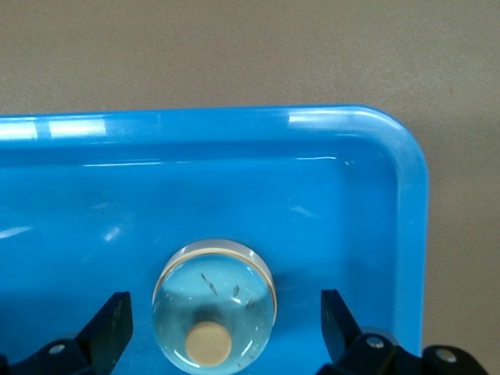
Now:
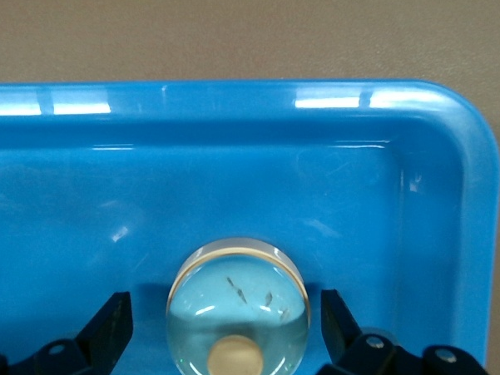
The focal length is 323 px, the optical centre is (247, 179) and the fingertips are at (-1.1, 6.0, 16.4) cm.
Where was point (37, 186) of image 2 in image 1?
[36, 198]
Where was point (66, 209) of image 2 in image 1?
[62, 217]
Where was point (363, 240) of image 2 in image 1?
[322, 238]
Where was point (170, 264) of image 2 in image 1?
[157, 262]
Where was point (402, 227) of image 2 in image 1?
[353, 226]
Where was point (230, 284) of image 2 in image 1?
[203, 279]
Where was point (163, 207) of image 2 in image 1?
[149, 213]
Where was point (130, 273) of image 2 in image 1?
[122, 268]
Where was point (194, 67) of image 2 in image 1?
[171, 92]
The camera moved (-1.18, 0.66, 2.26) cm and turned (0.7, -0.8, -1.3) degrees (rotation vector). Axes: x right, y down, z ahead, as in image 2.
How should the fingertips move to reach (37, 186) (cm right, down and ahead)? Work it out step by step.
Same point in image 1: (36, 198)
Lens distortion: small
Without the rotation = (36, 198) rotated by (-0.7, 0.8, 1.3) degrees = (42, 197)
Parallax in y = 197 - 186 = 11 px
Pixels from centre = 197 - 179 = 18 px
Depth = (focal length * move down - pixels from centre * move ahead) / parallax = (323 * 0.66 - 18 * 2.26) / 11 = (213.18 - 40.68) / 11 = 172.5 / 11 = 15.7 cm
Right of the camera ≈ -10.4 cm
Down from the camera ≈ 0.4 cm
Offset = (right, down, depth) - fingertips = (-10.4, 0.4, 15.7) - (-1.1, 6.0, 16.4) = (-9.3, -5.6, -0.7) cm
Between the fingers? no
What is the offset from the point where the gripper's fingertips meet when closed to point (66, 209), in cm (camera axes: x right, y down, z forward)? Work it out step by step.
Same point in image 1: (62, 217)
Lens distortion: small
Without the rotation = (62, 217) rotated by (-0.7, 0.8, 1.3) degrees = (67, 217)
Parallax in y = 217 - 209 = 8 px, too small to triangulate
Estimated depth ≈ 14.8 cm
Right of the camera = (x - centre x) * depth / focal length = (66 - 247) * 14.8 / 323 = -8.3 cm
Down from the camera = (y - centre y) * depth / focal length = (209 - 179) * 14.8 / 323 = 1.4 cm
Offset = (right, down, depth) - fingertips = (-8.3, 1.4, 14.8) - (-1.1, 6.0, 16.4) = (-7.2, -4.6, -1.6) cm
Between the fingers? no
